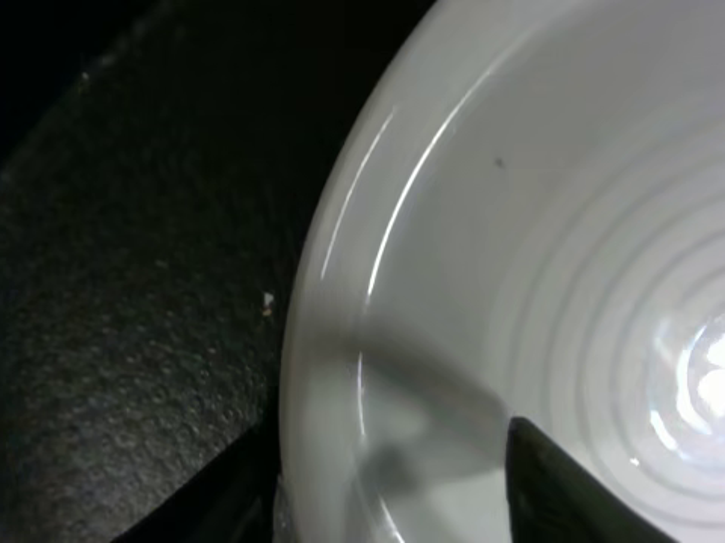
Depth reading at point x=18, y=417? Answer: 10cm
What's the z-distance of point x=2, y=309 from the camera? Answer: 9cm
Not the pixel distance, the real one: how far is point x=286, y=214 from point x=61, y=296? Answer: 4cm
How far into the scene is point x=225, y=171, counting from the camera? Answer: 9cm
How far from the camera would you say point x=286, y=214 is? Answer: 9cm
